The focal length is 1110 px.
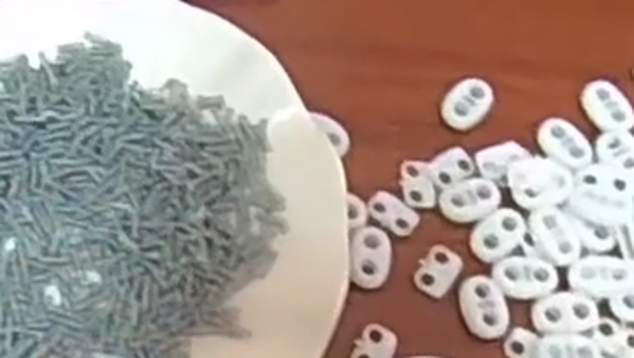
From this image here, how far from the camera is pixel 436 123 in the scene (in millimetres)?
432

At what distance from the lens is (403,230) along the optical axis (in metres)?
0.411

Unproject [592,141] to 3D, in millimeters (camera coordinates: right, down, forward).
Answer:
(103, -14, 432)

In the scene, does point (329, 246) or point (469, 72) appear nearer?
point (329, 246)

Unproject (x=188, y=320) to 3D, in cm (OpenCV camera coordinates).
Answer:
(-4.4, 4.9, 37.8)

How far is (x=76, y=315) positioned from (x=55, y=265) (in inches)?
0.79

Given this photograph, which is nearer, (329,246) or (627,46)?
(329,246)

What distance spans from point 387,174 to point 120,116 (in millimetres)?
102

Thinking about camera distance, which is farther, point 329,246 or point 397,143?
point 397,143

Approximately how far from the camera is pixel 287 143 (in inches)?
15.82

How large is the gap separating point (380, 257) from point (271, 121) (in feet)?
0.206

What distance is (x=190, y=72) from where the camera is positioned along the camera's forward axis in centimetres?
41.3

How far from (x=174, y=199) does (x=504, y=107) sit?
134 mm

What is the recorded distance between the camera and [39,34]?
1.356 ft

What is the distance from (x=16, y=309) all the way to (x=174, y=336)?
0.056 meters

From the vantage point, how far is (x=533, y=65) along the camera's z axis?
44.4 centimetres

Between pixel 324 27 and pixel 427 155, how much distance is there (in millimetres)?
68

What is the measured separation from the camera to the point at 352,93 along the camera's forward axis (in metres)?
0.435

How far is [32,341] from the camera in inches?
14.52

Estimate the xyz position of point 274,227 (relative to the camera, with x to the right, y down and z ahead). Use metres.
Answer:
(-0.015, 0.017, 0.395)

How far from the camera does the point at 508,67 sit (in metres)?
0.443
